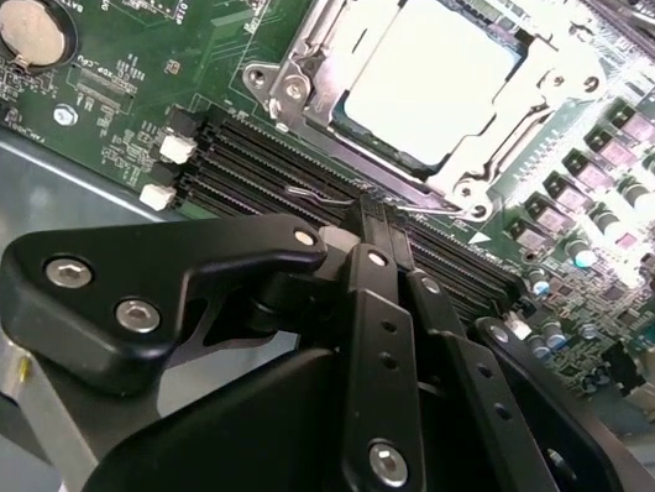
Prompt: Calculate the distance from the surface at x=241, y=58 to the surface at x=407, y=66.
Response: 5.3 cm.

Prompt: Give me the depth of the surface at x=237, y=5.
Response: 15.2 cm.

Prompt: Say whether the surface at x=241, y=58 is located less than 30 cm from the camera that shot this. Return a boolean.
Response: True

